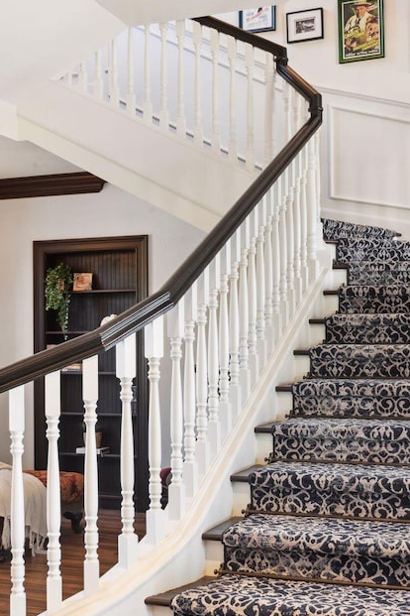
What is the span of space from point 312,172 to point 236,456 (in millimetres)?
2022

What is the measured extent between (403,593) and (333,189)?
397 cm

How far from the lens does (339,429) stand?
347cm

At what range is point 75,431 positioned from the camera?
6986 mm

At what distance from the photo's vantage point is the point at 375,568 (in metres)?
2.72

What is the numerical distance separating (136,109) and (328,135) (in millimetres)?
1764

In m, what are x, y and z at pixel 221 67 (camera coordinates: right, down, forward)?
(0.12, -1.75, 5.95)

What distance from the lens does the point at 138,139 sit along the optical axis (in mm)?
4999

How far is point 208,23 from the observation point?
5053 mm

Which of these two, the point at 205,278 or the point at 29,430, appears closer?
the point at 205,278

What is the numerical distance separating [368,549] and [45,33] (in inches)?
122

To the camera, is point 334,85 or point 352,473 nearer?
point 352,473

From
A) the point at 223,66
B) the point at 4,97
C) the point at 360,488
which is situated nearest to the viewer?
the point at 360,488

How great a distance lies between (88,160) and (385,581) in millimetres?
3295

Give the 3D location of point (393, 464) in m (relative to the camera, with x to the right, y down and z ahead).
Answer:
(0.79, 0.66, 3.31)

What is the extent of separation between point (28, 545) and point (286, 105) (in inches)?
129

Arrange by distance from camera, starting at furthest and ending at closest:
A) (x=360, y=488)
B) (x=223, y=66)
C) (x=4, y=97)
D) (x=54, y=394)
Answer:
(x=223, y=66) > (x=4, y=97) > (x=360, y=488) > (x=54, y=394)

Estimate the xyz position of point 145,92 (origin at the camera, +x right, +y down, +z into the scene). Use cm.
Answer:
(-37, -132, 501)

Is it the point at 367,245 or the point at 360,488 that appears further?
the point at 367,245

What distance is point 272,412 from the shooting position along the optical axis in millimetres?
3780

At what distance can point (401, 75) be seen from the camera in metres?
6.02

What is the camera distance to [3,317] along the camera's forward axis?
7.14 m

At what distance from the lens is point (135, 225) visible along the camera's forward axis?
6.79m
